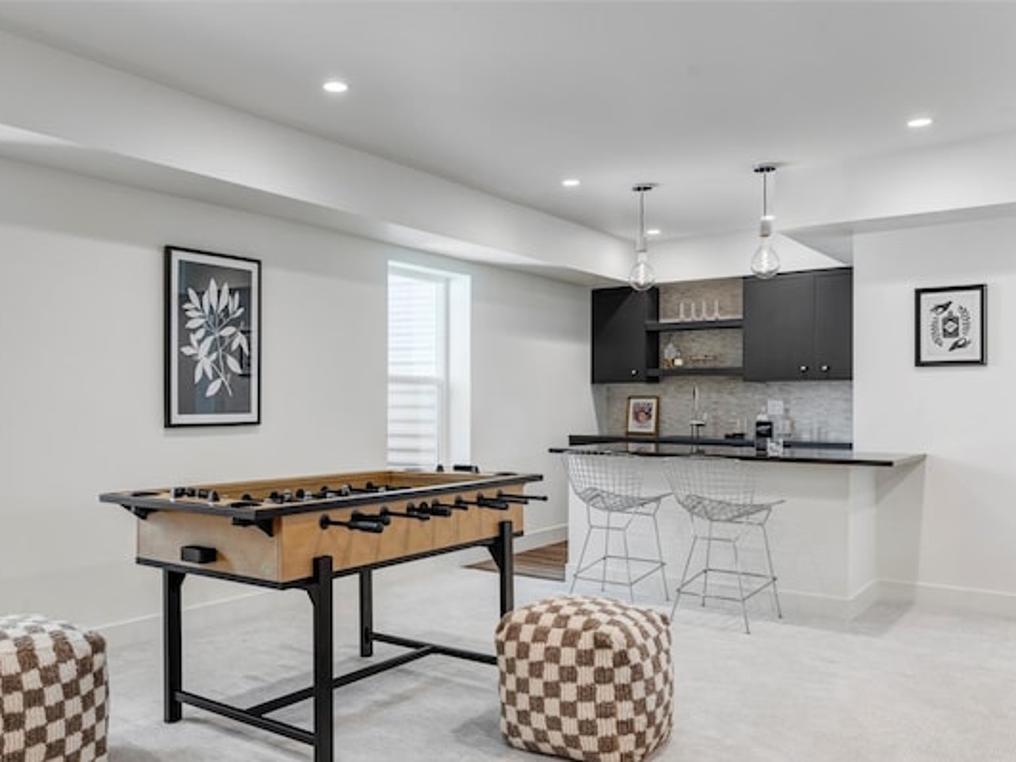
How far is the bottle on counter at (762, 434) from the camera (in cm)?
688.7
